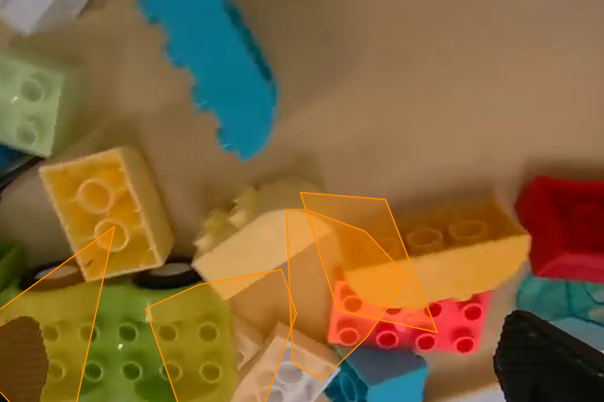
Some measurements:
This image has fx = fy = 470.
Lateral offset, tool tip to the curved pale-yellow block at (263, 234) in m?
From here, 0.003 meters to the left.
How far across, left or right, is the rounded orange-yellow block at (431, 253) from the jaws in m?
Best guess: 0.056 meters to the right.
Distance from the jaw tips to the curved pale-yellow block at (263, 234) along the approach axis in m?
0.067 meters in the pointing direction.
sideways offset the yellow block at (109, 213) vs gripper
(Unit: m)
Maybe 0.061 meters to the left.
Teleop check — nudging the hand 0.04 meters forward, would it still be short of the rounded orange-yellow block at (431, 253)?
yep
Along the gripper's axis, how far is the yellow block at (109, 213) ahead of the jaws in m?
0.082 meters from the fingertips.
